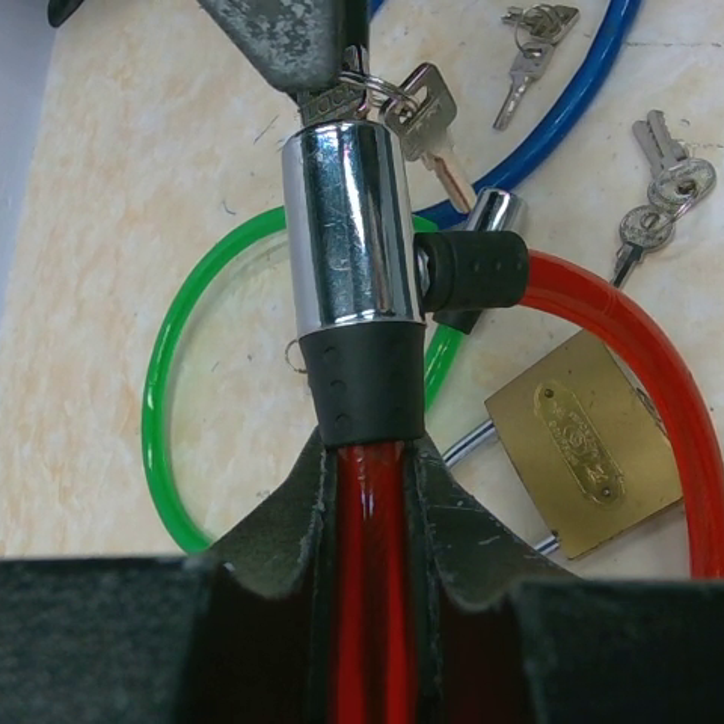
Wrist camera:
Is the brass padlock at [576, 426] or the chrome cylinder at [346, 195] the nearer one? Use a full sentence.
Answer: Of the two, the brass padlock at [576, 426] and the chrome cylinder at [346, 195], the one nearest the camera is the chrome cylinder.
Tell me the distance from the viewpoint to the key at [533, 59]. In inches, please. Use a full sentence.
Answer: The key at [533, 59] lies at roughly 11in from the camera.
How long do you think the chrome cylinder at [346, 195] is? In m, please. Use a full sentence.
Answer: The real-world length of the chrome cylinder at [346, 195] comes to approximately 0.04m.
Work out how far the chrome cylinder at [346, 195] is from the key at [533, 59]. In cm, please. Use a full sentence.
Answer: Between the chrome cylinder at [346, 195] and the key at [533, 59], the distance is 21cm.
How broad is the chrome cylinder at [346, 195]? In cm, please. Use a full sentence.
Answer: The chrome cylinder at [346, 195] measures 2cm across.
